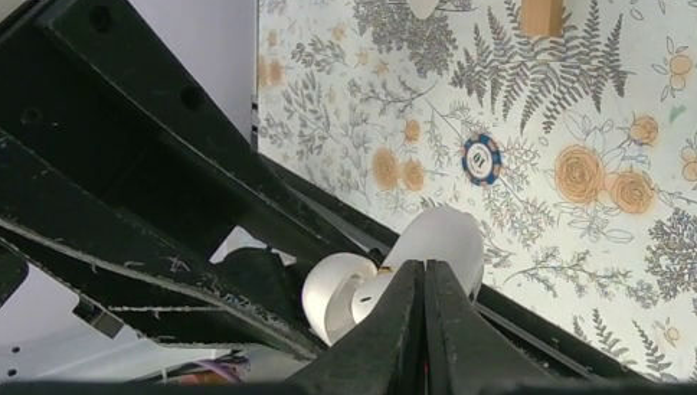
Is pixel (648, 179) further back in the scene than pixel (23, 169)? Yes or no?
=> Yes
Is pixel (242, 149) further back in the scene than pixel (648, 75)? Yes or no?
=> No
Is pixel (511, 215) further back in the scene than pixel (234, 286)? Yes or no?
=> Yes
distance from camera to pixel (104, 90) (cm)?
=> Approximately 19.6 cm
Report the point-to-point distance between pixel (511, 215) and pixel (648, 179). I need it in cm.
=> Approximately 11.7 cm
Determine the distance from pixel (648, 75) to pixel (234, 286). I need it in cm.
=> Approximately 28.4 cm
Estimate the real-world distance between pixel (23, 169) and pixel (104, 90). I need it in cm.
=> Approximately 3.5 cm
